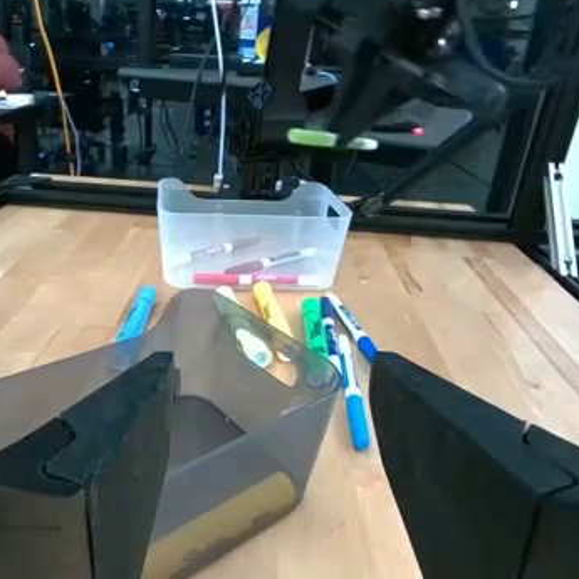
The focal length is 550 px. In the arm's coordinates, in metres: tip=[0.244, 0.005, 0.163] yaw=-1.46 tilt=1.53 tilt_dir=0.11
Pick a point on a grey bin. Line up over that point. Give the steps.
Grey bin: at (9, 413)
Going straight down, the gripper lands: below the image
Offset right in the image: about -0.127 m
Offset up in the image: about 0.182 m
Image right, in the arm's axes = (cos(yaw), sin(yaw)) = (cos(-1.46), sin(-1.46)) = (0.111, -0.994)
Image up, in the arm's axes = (-sin(yaw), cos(yaw)) = (0.994, 0.111)
Move = offset right * image right + offset up * image up = -0.127 * (0.111, -0.994) + 0.182 * (0.994, 0.111) = (0.167, 0.146) m
Goal = tip + move = (0.244, 0.005) + (0.167, 0.146) = (0.411, 0.151) m
Distance to move = sqrt(0.167^2 + 0.146^2) = 0.222 m
Lined up before the move (within 0.02 m)? 0.222 >= 0.02, so no
